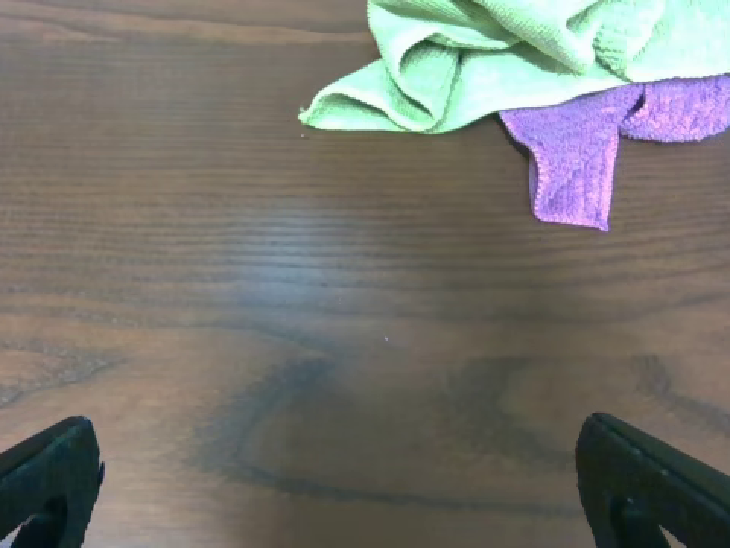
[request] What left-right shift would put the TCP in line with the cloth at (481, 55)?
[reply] right by 7.6 cm
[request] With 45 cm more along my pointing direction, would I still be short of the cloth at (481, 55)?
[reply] no
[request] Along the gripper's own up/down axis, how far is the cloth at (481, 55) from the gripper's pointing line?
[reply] up by 6.7 cm
